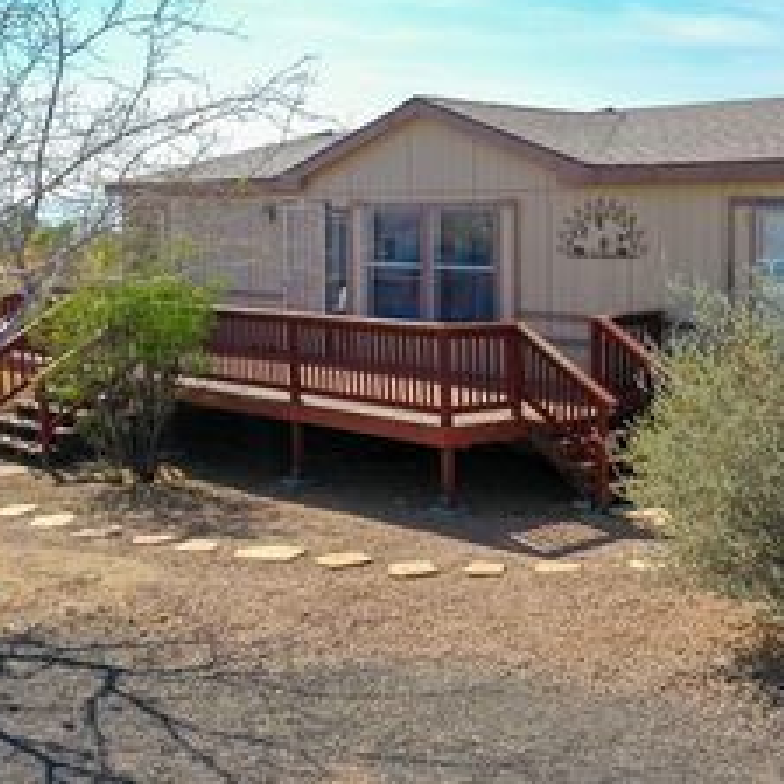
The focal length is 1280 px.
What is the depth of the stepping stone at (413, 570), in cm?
794.3
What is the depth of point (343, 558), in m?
8.250
